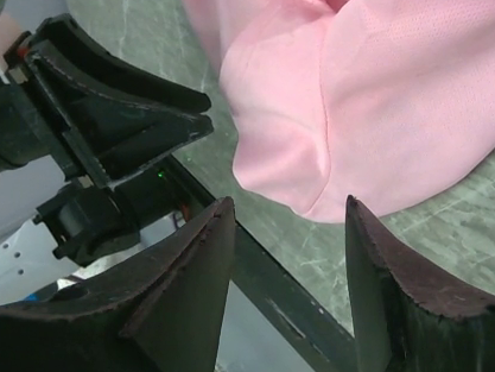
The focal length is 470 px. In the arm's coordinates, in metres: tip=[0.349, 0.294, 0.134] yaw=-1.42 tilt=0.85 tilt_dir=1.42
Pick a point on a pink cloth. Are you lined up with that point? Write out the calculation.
Pink cloth: at (386, 14)
Spot straight below the gripper: (470, 92)
Error right in the picture ≈ -0.024 m
Error up in the picture ≈ 0.038 m
Picture right, in the arm's axes = (cos(yaw), sin(yaw)) = (cos(-1.42), sin(-1.42)) = (0.150, -0.989)
Picture up, in the arm's axes = (-sin(yaw), cos(yaw)) = (0.989, 0.150)
Move = error right * picture right + error up * picture up = -0.024 * (0.150, -0.989) + 0.038 * (0.989, 0.150) = (0.034, 0.029) m
Goal = tip + move = (0.349, 0.294) + (0.034, 0.029) = (0.383, 0.323) m
Distance to move = sqrt(0.034^2 + 0.029^2) = 0.045 m
Lined up (within 0.02 m)? 0.045 >= 0.02, so no
